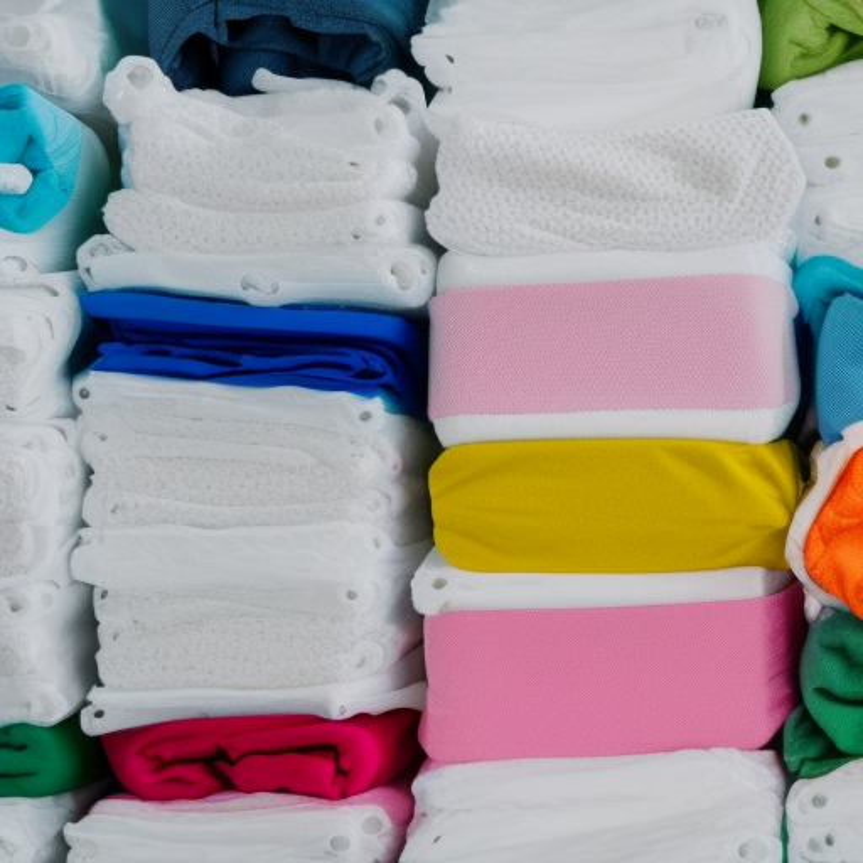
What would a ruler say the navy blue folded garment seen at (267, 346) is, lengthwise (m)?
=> 0.227 m
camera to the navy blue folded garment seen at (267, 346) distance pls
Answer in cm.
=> 133.2 cm
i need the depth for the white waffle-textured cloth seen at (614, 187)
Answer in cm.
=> 128.3 cm
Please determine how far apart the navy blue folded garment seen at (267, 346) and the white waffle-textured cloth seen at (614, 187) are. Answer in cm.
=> 25.1 cm
